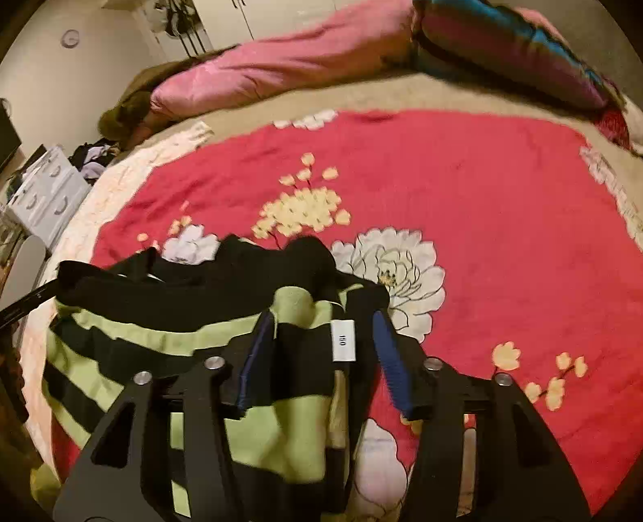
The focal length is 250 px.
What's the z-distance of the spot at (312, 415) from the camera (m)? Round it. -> ~0.11 m
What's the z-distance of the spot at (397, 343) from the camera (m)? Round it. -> ~0.09 m
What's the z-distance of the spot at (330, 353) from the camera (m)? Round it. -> ~0.13 m
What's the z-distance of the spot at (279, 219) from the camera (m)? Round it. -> ~0.25 m
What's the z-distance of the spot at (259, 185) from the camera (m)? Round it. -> ~0.29 m
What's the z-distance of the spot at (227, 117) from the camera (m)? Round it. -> ~0.54 m
